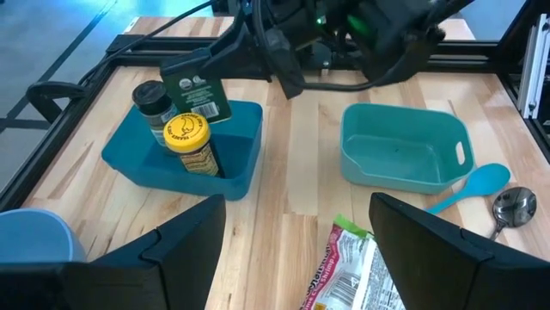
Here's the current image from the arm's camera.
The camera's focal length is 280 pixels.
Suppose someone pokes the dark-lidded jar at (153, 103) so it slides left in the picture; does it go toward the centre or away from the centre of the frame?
Away from the centre

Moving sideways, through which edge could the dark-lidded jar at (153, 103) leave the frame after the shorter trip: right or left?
Left

